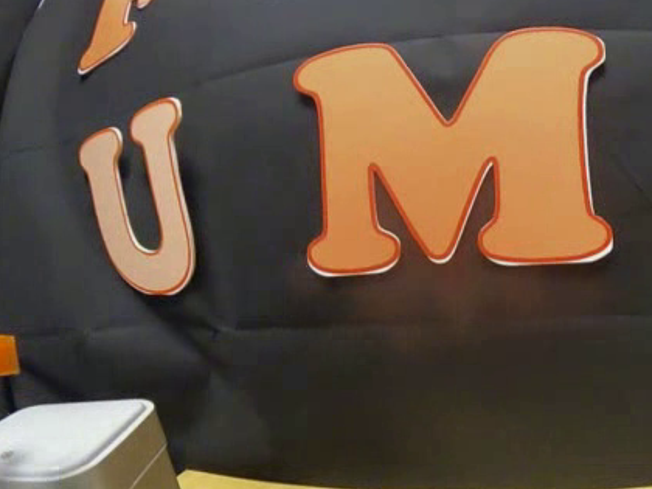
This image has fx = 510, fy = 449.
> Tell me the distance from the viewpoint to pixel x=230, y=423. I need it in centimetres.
76.3
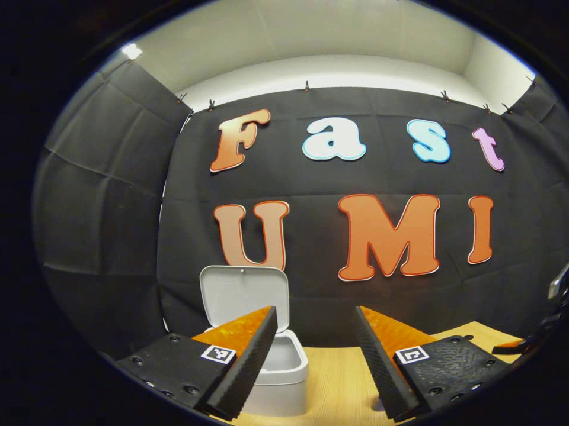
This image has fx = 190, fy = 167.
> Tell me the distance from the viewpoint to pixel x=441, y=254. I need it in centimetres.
50.7
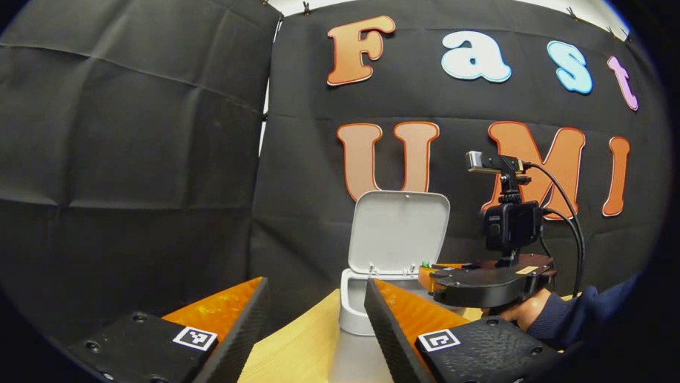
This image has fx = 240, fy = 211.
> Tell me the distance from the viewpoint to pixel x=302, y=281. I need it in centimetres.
92.9
